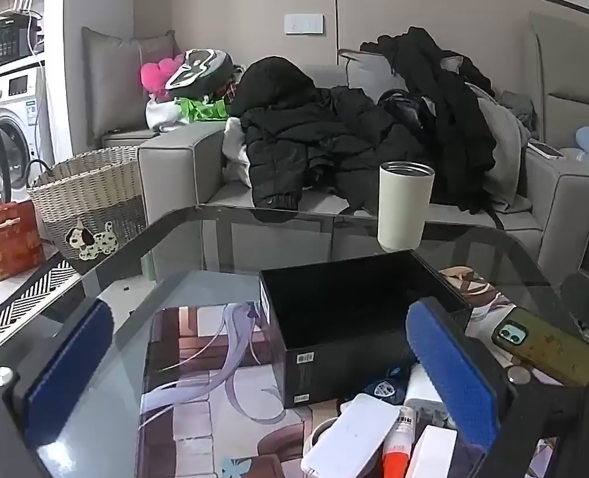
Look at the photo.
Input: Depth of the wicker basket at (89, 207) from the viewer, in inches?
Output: About 40.5 in
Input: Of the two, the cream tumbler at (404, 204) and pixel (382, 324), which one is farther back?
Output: The cream tumbler at (404, 204)
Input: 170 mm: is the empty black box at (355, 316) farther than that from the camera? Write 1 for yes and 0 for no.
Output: 1
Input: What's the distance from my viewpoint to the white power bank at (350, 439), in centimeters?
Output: About 22.6 cm
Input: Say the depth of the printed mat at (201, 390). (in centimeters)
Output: About 29.1 cm
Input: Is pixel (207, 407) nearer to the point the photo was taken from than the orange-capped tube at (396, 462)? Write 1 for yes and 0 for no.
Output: 0
